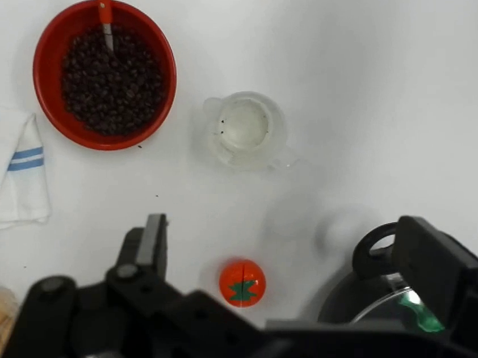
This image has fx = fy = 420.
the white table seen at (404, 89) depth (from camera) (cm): 49.1
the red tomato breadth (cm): 6.1
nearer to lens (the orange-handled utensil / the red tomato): orange-handled utensil
